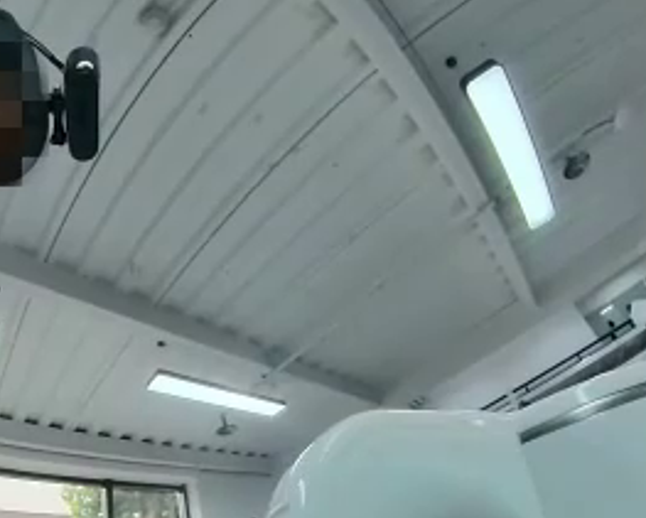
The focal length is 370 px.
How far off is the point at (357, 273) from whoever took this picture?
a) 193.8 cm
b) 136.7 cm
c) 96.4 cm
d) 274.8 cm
d)
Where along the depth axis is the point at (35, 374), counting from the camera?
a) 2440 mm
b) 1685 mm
a)
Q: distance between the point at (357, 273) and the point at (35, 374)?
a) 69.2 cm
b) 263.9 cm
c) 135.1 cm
b)
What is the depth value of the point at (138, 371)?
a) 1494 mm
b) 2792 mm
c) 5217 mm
b)
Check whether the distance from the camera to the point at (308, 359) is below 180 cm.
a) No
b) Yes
a)
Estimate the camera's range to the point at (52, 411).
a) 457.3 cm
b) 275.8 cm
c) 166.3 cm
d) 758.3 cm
b)
